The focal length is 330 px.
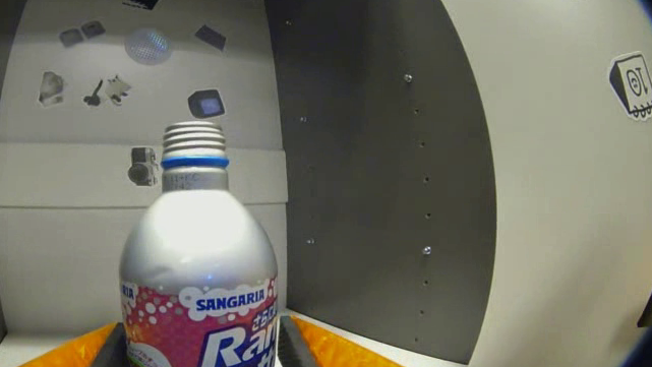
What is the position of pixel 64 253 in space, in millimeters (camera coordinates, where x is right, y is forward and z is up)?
(-242, 230, -82)

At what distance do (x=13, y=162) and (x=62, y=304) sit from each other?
17.6 centimetres

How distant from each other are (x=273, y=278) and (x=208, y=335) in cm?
3.3

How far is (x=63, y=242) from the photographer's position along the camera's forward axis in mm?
230

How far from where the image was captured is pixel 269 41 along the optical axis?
0.42 meters

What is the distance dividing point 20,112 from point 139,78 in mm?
143

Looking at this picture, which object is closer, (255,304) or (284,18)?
(255,304)

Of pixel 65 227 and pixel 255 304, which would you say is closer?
pixel 255 304

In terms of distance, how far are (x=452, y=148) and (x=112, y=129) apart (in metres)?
0.32

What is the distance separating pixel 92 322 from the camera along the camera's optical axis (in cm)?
23.9

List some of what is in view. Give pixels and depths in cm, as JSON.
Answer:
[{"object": "cabinet shelf", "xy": [30, 345], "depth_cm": 18.1}]

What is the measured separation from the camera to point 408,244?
0.27m

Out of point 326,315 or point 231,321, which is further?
point 326,315

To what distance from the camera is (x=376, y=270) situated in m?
0.29

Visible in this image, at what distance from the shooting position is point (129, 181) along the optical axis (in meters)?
0.28

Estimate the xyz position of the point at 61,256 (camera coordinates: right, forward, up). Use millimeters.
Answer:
(-244, 227, -86)

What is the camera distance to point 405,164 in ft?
0.89

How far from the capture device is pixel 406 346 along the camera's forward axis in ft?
0.84
